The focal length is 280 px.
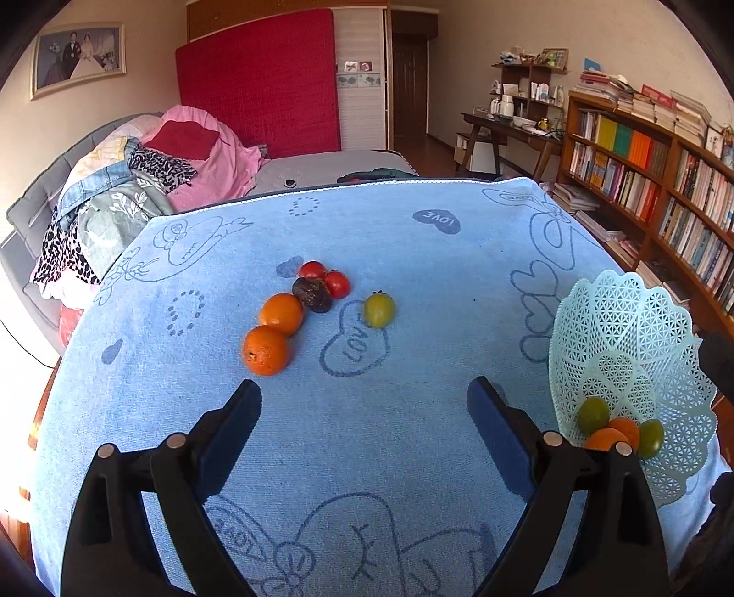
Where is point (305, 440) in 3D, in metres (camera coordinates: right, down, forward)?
(-0.041, 0.096, 0.178)

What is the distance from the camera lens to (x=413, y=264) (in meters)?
0.311

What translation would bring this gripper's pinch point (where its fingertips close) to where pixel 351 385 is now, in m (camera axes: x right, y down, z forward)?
(-0.010, 0.028, 0.079)

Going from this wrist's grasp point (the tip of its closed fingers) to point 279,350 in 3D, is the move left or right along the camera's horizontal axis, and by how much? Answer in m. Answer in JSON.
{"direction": "left", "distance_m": 0.063}

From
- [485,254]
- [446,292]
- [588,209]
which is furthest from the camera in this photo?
[588,209]

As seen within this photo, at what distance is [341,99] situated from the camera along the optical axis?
8.397ft

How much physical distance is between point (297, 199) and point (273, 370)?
0.338 metres

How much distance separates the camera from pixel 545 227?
1.192 ft

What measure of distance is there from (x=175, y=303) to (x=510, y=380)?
348mm

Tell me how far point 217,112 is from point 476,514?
3458mm

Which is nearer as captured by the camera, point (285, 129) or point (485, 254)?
point (485, 254)

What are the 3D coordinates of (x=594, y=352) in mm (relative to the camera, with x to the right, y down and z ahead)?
(220, 46, 201)

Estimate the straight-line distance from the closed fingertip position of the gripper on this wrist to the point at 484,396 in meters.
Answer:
0.058

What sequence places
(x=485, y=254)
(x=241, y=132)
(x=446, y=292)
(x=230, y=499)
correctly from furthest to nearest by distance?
(x=241, y=132) > (x=485, y=254) > (x=446, y=292) > (x=230, y=499)

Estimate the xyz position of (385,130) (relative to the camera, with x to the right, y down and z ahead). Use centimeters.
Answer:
(25.6, -206.6, 292.6)

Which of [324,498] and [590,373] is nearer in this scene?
[324,498]

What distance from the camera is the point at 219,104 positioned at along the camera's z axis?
2.170m

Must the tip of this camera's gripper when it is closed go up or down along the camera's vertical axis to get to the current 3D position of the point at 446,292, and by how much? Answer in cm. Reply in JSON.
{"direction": "up", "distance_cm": 4.6}

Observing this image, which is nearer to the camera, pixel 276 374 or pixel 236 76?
pixel 276 374

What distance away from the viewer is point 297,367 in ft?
0.727

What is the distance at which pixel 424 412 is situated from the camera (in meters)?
0.193

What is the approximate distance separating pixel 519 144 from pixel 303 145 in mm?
2181

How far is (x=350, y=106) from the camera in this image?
8.632 feet

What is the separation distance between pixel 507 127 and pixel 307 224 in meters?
1.911

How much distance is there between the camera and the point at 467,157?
96.04 inches

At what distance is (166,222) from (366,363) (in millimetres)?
469

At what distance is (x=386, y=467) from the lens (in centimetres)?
16.5
